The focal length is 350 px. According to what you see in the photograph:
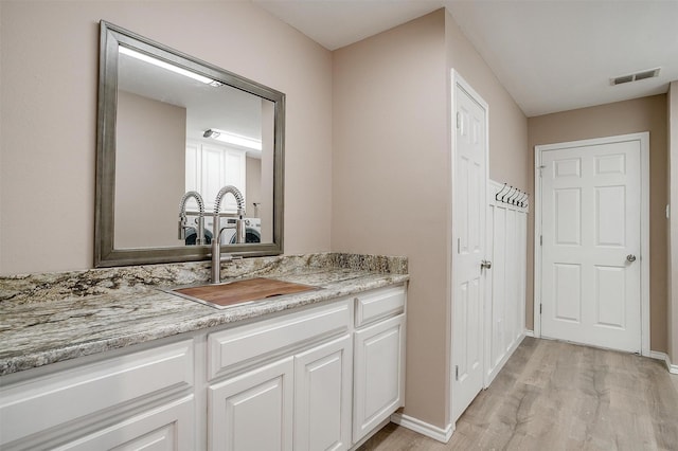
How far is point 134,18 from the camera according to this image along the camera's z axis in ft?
4.76

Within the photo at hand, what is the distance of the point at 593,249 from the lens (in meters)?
3.52

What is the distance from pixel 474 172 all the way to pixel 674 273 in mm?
2074

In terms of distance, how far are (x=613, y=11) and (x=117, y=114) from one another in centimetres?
266

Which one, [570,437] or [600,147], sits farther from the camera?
[600,147]

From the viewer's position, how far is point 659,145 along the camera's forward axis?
10.5 ft

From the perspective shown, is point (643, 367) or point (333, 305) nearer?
point (333, 305)

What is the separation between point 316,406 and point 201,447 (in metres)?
0.53

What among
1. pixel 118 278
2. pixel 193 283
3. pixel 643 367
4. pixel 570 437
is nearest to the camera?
pixel 118 278

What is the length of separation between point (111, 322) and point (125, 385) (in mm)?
200

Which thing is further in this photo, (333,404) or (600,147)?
(600,147)

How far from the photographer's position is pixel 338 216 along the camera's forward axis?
2420 mm

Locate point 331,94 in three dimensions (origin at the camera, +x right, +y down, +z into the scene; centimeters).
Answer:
(-6, -93, 247)

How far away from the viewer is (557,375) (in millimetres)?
2826

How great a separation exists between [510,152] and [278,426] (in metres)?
3.00

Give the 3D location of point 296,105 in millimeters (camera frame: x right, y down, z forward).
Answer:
(-272, -763, 2199)

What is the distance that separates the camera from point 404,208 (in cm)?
209

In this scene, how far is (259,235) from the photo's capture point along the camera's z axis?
6.55 ft

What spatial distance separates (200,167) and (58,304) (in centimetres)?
82

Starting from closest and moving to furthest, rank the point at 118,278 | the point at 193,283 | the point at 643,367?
the point at 118,278, the point at 193,283, the point at 643,367

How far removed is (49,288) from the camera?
1.22 m

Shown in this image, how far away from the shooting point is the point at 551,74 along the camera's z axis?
282 cm

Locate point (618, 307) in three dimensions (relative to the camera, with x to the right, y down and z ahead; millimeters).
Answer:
(2738, 805, 3398)
